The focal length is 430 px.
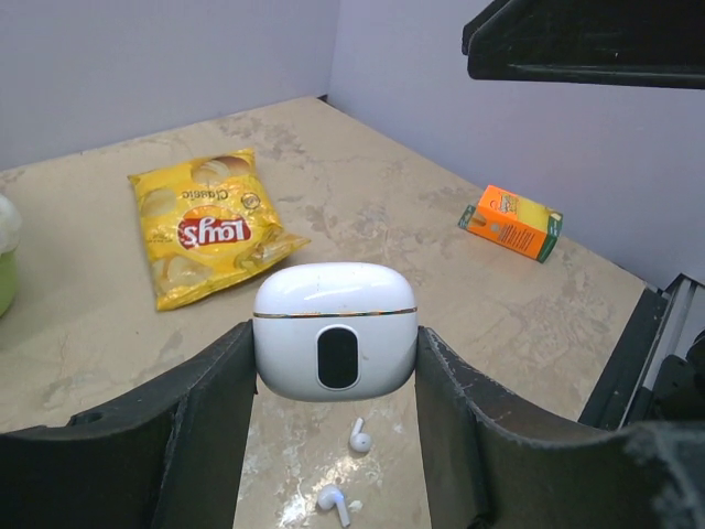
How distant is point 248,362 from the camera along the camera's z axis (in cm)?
12.8

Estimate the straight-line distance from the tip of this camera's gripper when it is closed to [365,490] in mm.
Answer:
246

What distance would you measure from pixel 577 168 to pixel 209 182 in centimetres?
54.0

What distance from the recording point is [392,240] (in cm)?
57.9

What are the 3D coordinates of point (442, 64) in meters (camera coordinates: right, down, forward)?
(0.142, -0.348, 0.731)

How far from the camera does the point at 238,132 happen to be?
72.2 cm

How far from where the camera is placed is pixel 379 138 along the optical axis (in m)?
0.797

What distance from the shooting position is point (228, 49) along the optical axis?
2.291 feet

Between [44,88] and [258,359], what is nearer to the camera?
[258,359]

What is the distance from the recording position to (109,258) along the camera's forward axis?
469 millimetres

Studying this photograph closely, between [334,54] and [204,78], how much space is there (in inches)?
11.86

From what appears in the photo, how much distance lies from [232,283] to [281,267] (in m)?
0.071

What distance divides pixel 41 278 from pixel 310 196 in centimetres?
33.5

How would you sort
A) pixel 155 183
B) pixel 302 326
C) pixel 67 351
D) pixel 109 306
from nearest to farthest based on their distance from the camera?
1. pixel 302 326
2. pixel 67 351
3. pixel 109 306
4. pixel 155 183

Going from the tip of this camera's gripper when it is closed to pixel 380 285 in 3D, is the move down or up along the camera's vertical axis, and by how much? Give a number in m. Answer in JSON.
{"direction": "up", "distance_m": 0.019}

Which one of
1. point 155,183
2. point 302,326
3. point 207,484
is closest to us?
point 207,484

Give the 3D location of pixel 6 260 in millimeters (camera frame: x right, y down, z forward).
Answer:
(-293, -6, 352)

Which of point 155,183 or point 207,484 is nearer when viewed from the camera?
point 207,484

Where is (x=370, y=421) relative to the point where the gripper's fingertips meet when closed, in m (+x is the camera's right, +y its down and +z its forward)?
(0.018, 0.113, 0.236)

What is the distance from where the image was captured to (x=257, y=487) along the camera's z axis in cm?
32.7

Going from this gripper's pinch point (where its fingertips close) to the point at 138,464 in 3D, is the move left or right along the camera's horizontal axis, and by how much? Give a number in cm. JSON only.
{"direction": "left", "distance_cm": 2.5}

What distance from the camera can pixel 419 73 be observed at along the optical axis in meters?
0.767

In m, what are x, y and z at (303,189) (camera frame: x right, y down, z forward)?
(-0.082, -0.116, 0.632)

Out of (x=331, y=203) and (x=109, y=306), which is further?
(x=331, y=203)

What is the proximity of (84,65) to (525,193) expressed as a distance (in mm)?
682

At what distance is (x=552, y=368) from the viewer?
467mm

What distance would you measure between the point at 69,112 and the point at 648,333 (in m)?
0.815
